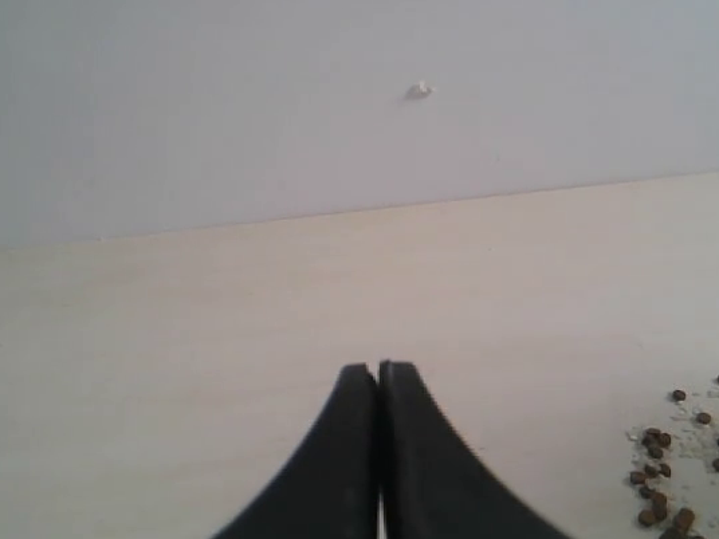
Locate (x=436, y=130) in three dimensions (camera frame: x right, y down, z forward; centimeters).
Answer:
(8.1, -14.5, 68.2)

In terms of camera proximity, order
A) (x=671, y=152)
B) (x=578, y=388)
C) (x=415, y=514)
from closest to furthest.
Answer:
(x=415, y=514) → (x=578, y=388) → (x=671, y=152)

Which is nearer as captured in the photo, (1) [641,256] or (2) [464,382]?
(2) [464,382]

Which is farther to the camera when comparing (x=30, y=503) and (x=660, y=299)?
(x=660, y=299)

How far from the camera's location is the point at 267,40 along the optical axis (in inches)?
24.32

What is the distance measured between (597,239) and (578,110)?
152 mm

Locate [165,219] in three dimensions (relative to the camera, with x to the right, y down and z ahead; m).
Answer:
(-0.207, -0.054, 0.708)

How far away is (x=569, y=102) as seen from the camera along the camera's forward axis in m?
0.68

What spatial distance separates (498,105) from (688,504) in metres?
0.43

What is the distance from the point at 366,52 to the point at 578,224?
0.27 metres

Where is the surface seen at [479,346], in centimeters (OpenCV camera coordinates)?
(8.9, 5.7, 49.1)

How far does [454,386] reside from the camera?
0.45m

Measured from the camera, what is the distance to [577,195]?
2.354ft

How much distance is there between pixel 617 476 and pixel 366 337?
0.20 meters

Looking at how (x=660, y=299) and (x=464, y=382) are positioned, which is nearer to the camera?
(x=464, y=382)

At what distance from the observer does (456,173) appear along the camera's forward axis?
0.71 meters

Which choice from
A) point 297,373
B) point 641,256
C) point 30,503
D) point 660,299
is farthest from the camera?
point 641,256

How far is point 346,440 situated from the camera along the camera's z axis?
0.09m

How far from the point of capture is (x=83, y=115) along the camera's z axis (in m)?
0.64

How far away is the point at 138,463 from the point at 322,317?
0.18 m

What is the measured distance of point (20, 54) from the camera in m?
0.60

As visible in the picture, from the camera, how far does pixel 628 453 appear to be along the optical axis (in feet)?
1.28

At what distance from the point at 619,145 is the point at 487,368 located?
370 millimetres
